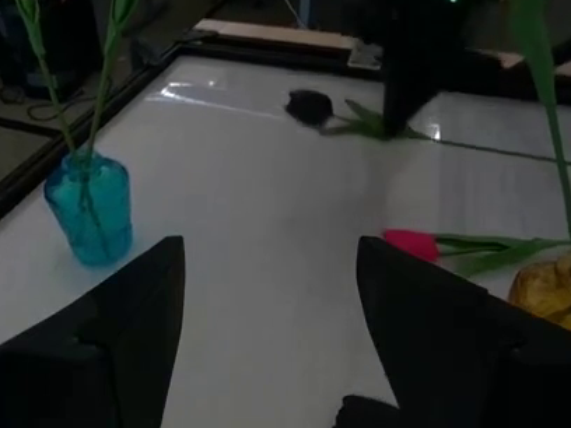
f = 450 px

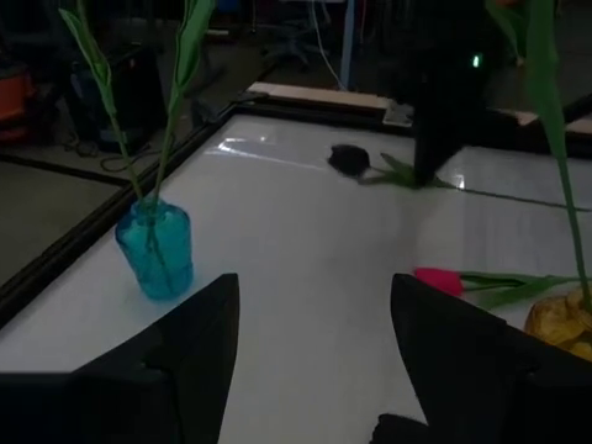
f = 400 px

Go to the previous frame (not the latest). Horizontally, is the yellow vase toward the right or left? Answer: right
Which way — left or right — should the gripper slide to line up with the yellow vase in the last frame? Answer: right
